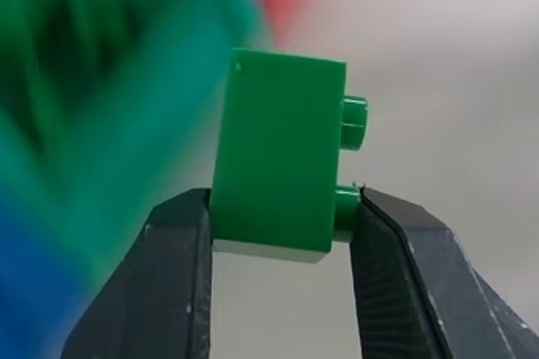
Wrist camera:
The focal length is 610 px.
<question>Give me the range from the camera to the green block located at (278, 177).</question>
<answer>9.2 cm</answer>
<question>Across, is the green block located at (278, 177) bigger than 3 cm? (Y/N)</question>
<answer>N</answer>
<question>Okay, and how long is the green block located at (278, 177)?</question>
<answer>3.2 cm</answer>
